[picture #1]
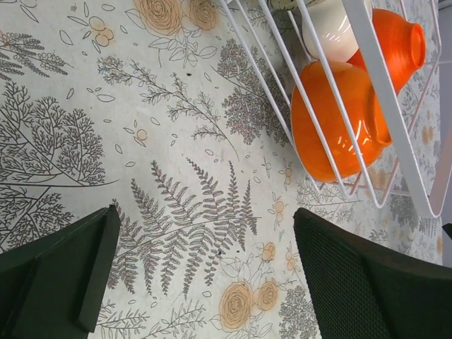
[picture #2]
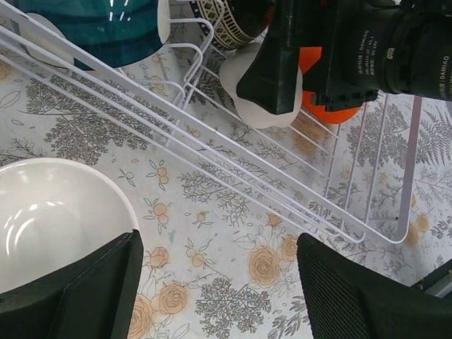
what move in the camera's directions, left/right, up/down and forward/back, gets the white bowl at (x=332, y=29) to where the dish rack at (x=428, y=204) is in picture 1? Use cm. right 4.6 / down 15.0 / back 5.5
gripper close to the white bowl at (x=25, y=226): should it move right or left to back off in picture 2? right
